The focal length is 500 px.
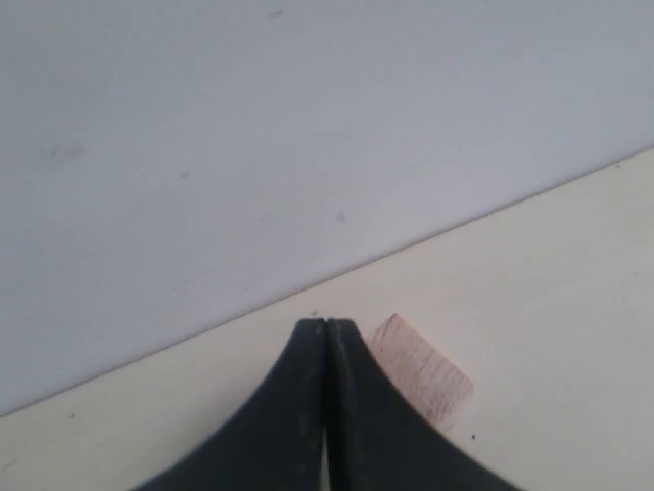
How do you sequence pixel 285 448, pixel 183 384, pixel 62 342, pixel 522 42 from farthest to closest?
pixel 183 384
pixel 62 342
pixel 522 42
pixel 285 448

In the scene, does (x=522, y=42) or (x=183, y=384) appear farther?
(x=183, y=384)

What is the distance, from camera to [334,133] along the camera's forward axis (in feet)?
0.580

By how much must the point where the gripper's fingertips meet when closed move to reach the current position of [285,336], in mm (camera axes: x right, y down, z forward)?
(-20, 22, 121)

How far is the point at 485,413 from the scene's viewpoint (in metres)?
0.212

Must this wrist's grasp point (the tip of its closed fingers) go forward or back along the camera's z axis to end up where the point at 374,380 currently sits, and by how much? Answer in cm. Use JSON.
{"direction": "back", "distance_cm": 3.1}

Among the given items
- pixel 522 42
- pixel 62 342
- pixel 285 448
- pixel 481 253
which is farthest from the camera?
pixel 481 253

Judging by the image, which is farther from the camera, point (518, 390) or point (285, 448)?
point (518, 390)

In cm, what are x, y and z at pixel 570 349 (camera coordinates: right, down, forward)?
(10.9, 5.6, 22.6)

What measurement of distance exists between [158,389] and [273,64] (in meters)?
0.160

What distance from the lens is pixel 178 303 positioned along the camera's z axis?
219 millimetres

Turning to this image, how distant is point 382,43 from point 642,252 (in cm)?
18.4

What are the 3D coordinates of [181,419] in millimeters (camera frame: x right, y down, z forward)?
(-63, 86, 221)

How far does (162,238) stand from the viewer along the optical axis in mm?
184

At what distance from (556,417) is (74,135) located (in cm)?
20.6

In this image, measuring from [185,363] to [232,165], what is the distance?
0.114 m

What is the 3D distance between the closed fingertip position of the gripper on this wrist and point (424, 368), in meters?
0.078

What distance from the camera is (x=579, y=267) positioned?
250 mm

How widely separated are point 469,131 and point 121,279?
15.0 cm

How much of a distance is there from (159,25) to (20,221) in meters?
0.076

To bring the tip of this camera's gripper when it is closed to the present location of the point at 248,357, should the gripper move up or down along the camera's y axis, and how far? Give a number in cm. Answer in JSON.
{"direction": "down", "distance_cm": 3.1}

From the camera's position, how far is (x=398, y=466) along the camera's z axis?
0.063 m

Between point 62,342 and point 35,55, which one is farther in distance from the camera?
point 62,342

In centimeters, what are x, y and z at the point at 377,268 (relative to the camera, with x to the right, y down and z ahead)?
(2.7, 2.3, 25.8)

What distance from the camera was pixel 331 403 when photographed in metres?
0.097

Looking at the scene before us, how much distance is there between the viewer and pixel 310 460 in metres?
0.064

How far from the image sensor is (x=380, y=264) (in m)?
0.260
